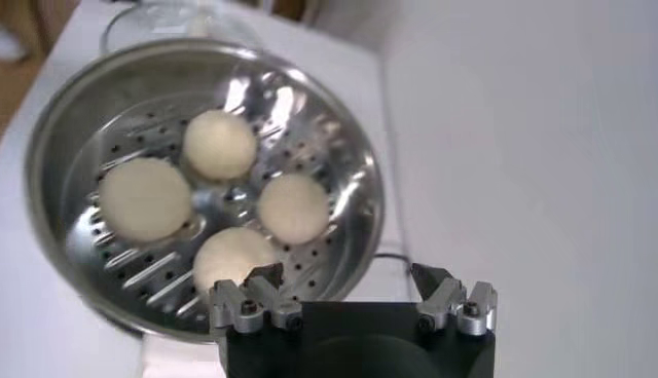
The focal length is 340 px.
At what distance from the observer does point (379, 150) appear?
694 mm

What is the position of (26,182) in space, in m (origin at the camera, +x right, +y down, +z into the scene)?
(-0.207, -0.007, 0.229)

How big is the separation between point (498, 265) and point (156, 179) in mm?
394

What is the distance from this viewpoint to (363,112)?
0.731 meters

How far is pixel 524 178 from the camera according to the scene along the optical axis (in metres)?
0.411

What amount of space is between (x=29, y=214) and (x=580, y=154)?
1.569 ft

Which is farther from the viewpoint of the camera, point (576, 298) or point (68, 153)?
point (576, 298)

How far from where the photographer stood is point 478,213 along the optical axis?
46.9 cm

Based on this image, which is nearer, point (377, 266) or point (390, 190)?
point (377, 266)

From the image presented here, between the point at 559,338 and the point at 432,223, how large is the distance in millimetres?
249

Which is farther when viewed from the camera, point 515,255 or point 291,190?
point 515,255

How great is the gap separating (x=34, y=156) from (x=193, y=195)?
0.426 feet

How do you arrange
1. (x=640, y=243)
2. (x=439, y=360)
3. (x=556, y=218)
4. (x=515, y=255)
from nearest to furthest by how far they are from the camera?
(x=439, y=360) → (x=640, y=243) → (x=556, y=218) → (x=515, y=255)

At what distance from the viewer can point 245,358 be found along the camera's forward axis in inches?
5.02

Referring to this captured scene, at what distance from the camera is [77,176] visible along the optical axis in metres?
0.308

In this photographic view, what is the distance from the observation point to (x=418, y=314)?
0.154m

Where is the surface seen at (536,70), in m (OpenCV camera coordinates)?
(0.255, -0.154, 0.424)

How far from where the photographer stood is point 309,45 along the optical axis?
2.522ft

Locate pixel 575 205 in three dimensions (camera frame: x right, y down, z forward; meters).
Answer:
(0.250, 0.013, 0.349)

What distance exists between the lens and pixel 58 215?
0.889 ft

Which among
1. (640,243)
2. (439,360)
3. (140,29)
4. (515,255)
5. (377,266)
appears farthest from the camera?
(140,29)

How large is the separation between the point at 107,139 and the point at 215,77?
13.1 cm

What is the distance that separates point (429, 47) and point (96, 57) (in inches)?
23.31
